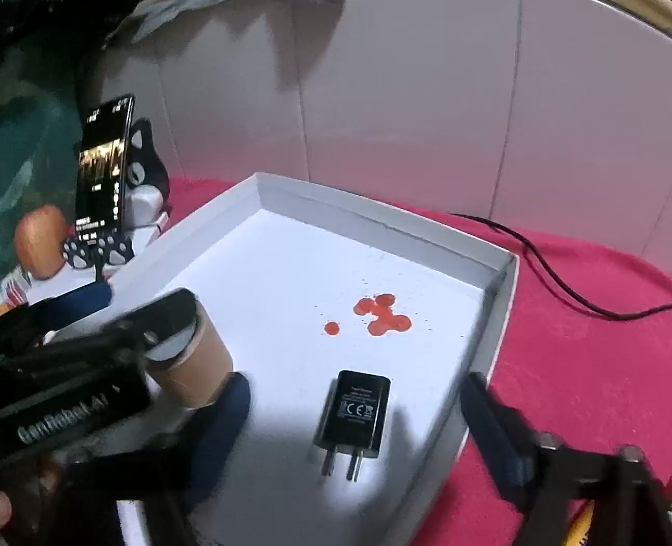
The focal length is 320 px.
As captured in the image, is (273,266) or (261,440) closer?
(261,440)

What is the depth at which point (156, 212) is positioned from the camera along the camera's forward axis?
0.307 m

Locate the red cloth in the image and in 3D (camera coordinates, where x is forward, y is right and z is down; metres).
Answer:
(617, 380), at (0.154, 0.202, 0.075)

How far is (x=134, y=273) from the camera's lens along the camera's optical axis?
0.729 feet

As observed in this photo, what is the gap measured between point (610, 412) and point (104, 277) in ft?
1.472

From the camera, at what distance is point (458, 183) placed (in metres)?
0.284

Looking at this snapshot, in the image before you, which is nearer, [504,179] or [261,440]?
[261,440]

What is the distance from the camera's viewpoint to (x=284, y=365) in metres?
0.193

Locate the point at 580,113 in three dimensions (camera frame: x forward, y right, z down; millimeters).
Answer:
(189, 205, -141)

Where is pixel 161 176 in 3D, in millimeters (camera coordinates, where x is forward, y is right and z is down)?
(300, -190, -106)

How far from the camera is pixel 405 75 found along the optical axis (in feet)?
0.769

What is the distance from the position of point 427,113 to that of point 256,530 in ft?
1.067

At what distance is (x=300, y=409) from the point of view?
0.171m

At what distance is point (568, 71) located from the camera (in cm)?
17.1

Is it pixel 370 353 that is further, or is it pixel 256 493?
pixel 370 353

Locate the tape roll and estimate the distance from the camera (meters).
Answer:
(197, 364), 0.152 meters

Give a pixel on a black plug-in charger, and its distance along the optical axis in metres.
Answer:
(355, 416), 0.146 metres

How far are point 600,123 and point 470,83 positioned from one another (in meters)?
0.124

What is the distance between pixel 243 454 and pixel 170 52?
410 millimetres

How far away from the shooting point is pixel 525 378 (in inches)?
6.77
